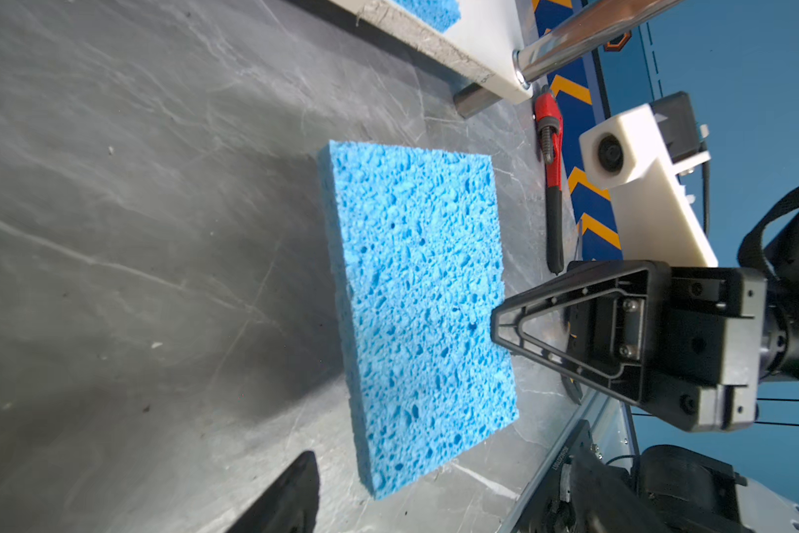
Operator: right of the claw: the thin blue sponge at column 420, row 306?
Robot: no
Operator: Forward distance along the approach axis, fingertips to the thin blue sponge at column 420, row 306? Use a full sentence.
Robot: Ignoring sideways offset, the thin blue sponge at column 420, row 306 is ahead of the fingertips along the gripper's pointing direction by 59 mm.
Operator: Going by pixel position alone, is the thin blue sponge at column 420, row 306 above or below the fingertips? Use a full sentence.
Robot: The thin blue sponge at column 420, row 306 appears above the fingertips in the photo.
